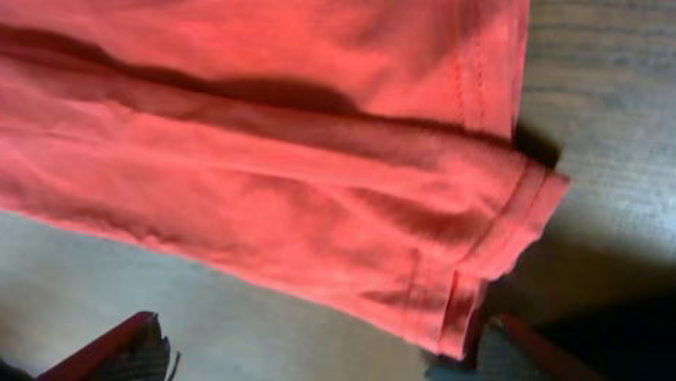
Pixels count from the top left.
Distance of the surface at (95,367) from the lens?
Options: 6.8 cm | 4.5 cm
6.8 cm
Camera-to-surface at (335,184) range?
Options: 3.6 cm | 10.0 cm | 16.7 cm | 6.0 cm
16.7 cm
Can you estimate how far the surface at (95,367) is from the surface at (672,146)?
Options: 7.1 cm | 33.0 cm | 15.3 cm
15.3 cm
What is the depth value of the surface at (454,321)?
Options: 18.2 cm | 33.5 cm
18.2 cm
Camera distance of the surface at (588,152)?
Options: 14.6 cm | 9.6 cm
14.6 cm
How far does the surface at (500,12) lie from the point of view of this shot?
Options: 1.9 cm | 12.7 cm | 3.6 cm | 6.8 cm
12.7 cm
